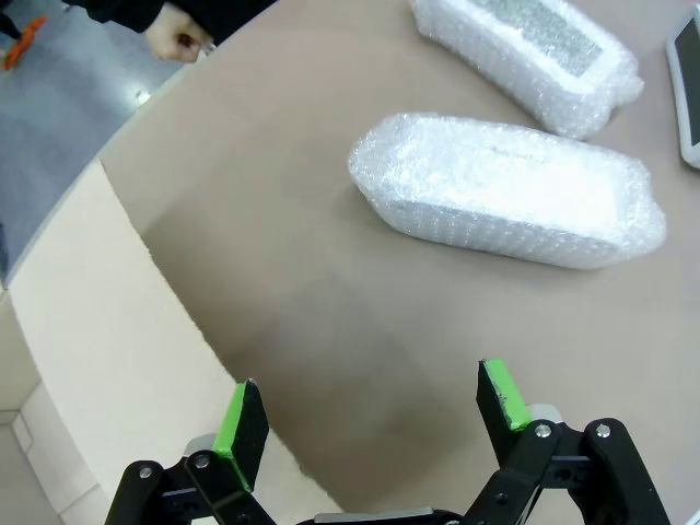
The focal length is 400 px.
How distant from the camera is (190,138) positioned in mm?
305

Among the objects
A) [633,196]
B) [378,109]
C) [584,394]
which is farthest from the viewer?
[378,109]

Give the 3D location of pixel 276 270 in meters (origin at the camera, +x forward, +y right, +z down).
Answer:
(0.275, -0.051, 0.003)

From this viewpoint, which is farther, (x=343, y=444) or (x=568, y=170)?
(x=343, y=444)

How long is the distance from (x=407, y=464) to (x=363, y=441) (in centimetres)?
3.4

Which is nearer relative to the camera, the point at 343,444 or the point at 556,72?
the point at 556,72

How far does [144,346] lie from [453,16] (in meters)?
0.276

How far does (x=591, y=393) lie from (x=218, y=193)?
309mm

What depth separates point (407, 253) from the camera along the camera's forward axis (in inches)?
10.22

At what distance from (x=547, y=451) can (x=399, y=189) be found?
5.29 inches

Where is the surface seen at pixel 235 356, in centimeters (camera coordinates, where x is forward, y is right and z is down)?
(27.3, -8.2, 6.5)

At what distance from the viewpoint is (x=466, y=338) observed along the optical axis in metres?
0.246

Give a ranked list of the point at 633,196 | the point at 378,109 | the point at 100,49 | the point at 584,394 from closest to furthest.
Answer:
the point at 633,196 < the point at 584,394 < the point at 378,109 < the point at 100,49

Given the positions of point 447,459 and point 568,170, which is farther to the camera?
point 447,459

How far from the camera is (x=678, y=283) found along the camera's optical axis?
0.714 ft

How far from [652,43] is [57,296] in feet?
1.640

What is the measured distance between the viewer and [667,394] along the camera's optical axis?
8.25 inches

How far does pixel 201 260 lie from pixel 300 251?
0.261 ft

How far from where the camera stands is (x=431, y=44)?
0.903 feet

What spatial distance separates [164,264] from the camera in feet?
0.964

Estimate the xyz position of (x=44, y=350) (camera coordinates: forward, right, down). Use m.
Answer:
(0.186, -0.185, 0.051)

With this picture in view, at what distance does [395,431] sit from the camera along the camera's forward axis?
0.247m

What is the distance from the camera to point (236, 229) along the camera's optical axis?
285 millimetres
